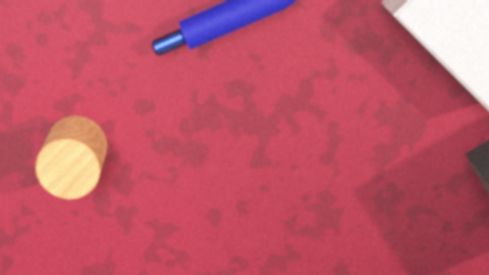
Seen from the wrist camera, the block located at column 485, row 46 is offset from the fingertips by 82 millimetres to the right.
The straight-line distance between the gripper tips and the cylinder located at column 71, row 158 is 189 millimetres.
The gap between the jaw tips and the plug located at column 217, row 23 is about 193 millimetres.
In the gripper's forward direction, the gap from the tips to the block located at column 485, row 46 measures 178 millimetres.
